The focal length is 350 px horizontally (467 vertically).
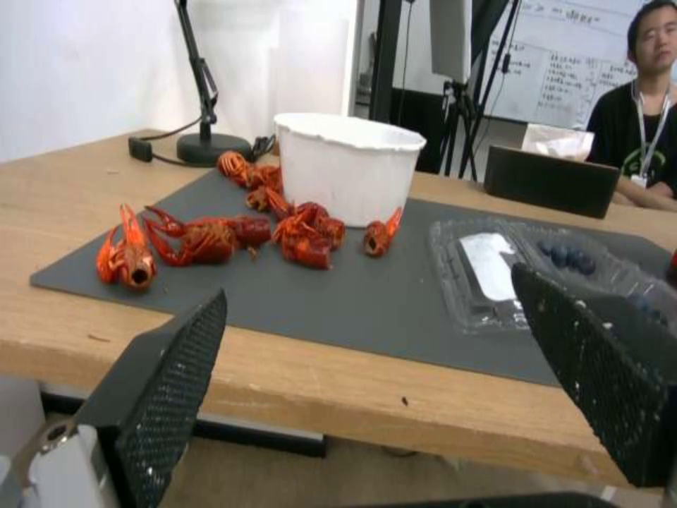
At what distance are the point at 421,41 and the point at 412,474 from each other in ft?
7.59

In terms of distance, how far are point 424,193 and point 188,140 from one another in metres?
0.48

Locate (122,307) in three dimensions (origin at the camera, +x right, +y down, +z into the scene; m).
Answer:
(-0.176, 0.030, 0.278)

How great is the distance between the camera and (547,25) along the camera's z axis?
235.6 cm

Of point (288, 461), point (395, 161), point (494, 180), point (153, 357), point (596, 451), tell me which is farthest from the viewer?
point (288, 461)

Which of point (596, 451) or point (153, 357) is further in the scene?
point (596, 451)

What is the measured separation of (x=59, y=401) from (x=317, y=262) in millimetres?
1404

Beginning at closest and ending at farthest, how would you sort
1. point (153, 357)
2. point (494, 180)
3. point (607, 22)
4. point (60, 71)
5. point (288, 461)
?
point (153, 357)
point (494, 180)
point (60, 71)
point (288, 461)
point (607, 22)

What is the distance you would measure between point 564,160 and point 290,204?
0.55 metres

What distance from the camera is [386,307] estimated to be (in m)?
0.32

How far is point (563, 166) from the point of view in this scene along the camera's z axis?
672mm

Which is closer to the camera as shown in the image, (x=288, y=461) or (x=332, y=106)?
(x=332, y=106)

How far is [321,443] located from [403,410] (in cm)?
101.6

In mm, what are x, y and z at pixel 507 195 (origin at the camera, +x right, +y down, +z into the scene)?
(354, -99, 718)

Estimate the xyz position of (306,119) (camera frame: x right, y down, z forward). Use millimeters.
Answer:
(-54, -178, 590)

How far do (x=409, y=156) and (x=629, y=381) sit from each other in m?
0.40

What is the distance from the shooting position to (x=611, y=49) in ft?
7.79

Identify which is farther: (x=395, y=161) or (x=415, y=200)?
(x=415, y=200)

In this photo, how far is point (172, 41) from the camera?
81.1cm

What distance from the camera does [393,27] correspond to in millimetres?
886

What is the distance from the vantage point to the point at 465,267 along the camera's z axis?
367 millimetres

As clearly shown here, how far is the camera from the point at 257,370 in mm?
237

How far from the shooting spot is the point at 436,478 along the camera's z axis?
3.752 feet
